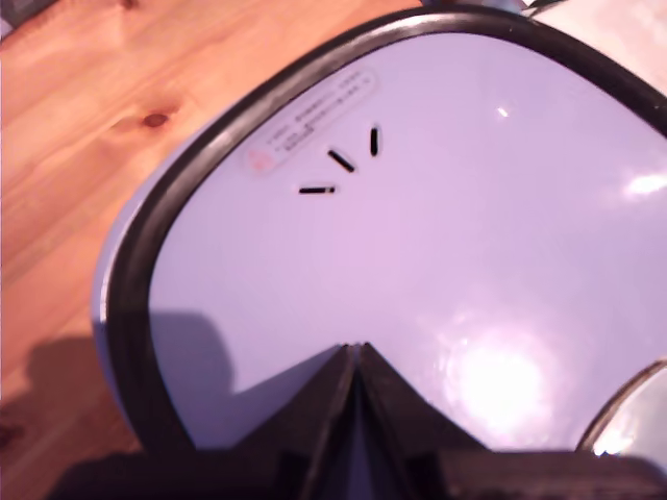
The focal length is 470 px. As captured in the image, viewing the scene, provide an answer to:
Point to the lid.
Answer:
(439, 261)

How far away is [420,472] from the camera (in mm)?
64

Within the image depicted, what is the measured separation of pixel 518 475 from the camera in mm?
53

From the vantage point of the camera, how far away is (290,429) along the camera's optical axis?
0.086 meters

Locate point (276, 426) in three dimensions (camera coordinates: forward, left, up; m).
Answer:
(0.088, 0.011, -0.033)

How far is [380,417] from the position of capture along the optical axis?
0.092 metres

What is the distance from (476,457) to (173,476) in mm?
35

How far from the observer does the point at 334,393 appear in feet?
0.329

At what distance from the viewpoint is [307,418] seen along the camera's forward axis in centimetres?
9.0

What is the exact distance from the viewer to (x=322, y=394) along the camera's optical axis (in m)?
0.100

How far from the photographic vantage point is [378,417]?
9.4 centimetres

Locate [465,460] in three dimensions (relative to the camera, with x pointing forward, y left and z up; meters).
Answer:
(0.056, -0.015, -0.025)
